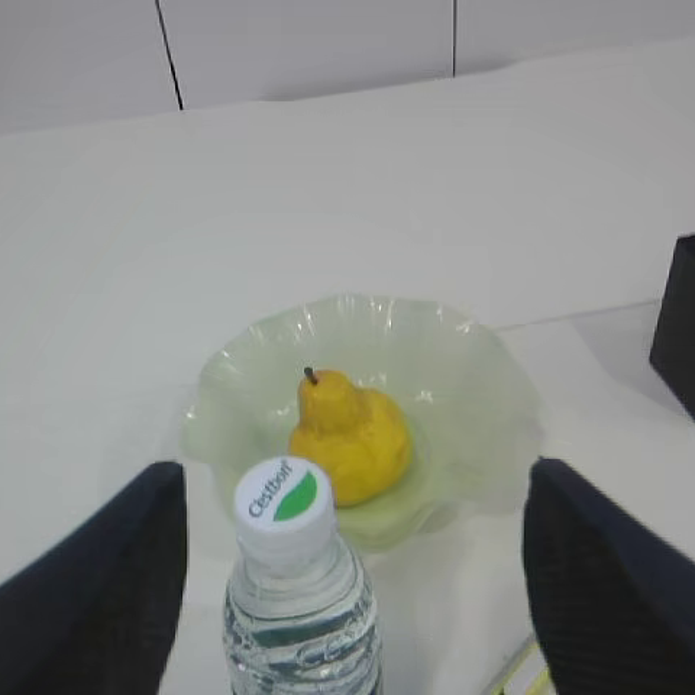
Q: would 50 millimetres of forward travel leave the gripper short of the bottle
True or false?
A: True
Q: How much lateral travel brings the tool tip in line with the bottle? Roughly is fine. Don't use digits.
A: Sixteen millimetres to the left
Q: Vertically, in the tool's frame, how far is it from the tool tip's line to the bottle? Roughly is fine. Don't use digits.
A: Ninety-eight millimetres down
